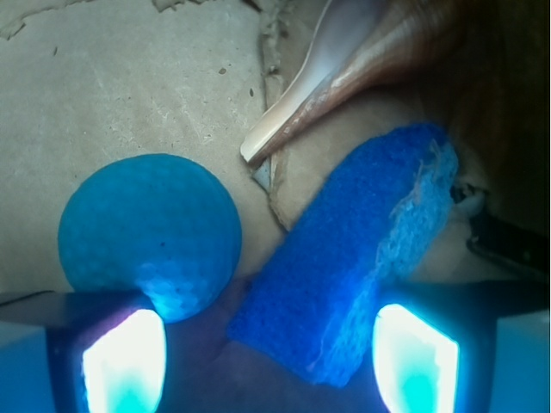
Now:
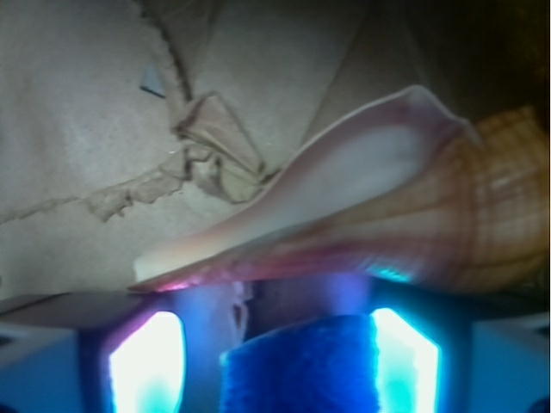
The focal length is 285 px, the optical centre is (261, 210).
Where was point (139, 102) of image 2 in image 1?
out of view
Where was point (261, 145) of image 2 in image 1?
out of view
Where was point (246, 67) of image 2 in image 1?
out of view
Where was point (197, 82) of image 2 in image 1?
out of view
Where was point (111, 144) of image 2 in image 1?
out of view
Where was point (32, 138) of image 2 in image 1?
out of view
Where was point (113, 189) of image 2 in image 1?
out of view
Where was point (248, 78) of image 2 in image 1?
out of view
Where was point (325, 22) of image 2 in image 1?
out of view
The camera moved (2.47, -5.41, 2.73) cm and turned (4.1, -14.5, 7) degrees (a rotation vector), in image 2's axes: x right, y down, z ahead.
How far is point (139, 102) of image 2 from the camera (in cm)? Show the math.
In image 1: out of view, so can't triangulate
Estimated depth ≈ 6.5 cm
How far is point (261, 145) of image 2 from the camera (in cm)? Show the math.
In image 1: out of view, so can't triangulate
Estimated depth ≈ 6.3 cm
